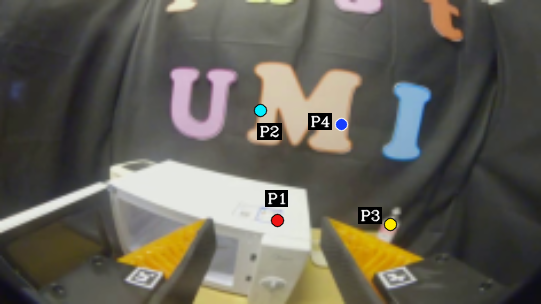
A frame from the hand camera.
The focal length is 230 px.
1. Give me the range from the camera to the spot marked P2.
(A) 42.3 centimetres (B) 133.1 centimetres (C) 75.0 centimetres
(C) 75.0 centimetres
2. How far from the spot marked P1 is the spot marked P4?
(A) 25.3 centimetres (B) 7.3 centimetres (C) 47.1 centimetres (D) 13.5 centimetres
(C) 47.1 centimetres
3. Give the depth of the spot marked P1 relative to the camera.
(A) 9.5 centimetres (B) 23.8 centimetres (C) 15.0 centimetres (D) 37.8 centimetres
(D) 37.8 centimetres
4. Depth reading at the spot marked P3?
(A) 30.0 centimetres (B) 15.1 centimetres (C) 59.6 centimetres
(C) 59.6 centimetres
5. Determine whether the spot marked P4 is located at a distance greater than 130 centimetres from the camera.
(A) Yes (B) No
(B) No
